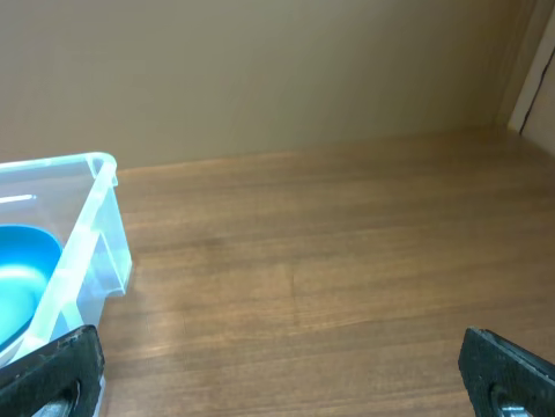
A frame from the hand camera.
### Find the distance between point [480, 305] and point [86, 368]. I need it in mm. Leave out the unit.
394

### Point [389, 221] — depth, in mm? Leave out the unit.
500

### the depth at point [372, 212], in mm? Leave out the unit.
519

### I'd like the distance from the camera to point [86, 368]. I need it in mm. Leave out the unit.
88

